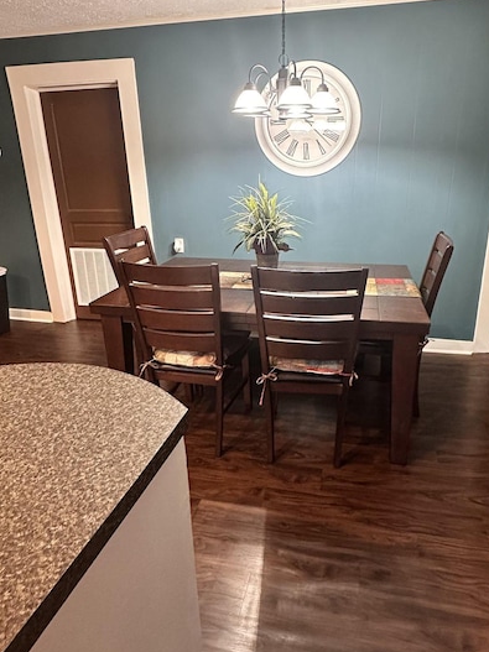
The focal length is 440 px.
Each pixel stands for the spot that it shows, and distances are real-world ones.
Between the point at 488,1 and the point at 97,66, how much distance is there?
2669mm

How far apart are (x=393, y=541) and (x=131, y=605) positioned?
1191 mm

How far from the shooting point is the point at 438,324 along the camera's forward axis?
3188 millimetres

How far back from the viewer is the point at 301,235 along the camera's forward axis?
10.7 ft

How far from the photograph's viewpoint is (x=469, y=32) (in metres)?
2.57

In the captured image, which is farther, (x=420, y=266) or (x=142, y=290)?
(x=420, y=266)

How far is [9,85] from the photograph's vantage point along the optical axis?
3468 mm

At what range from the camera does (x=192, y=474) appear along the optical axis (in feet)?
6.75

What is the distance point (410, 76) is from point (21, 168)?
3.09 meters

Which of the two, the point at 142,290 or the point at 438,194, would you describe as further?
the point at 438,194

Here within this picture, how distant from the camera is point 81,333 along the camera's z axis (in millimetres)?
3798

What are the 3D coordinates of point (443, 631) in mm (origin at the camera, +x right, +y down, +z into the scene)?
(614, 930, 1360)

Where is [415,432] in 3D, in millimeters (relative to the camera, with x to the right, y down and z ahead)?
(899, 550, 2280)

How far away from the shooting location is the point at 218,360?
205 centimetres

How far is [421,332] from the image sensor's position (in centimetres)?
180

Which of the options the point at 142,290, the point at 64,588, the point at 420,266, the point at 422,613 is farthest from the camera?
the point at 420,266

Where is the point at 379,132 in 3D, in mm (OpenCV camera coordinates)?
(930, -1327, 2895)

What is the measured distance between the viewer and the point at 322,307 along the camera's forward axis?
5.65ft

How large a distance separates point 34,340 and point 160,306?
2147mm

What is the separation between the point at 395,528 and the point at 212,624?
76 centimetres

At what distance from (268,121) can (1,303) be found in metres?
2.65

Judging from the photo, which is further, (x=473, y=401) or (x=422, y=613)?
(x=473, y=401)

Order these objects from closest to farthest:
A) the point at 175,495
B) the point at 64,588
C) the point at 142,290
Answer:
the point at 64,588 → the point at 175,495 → the point at 142,290
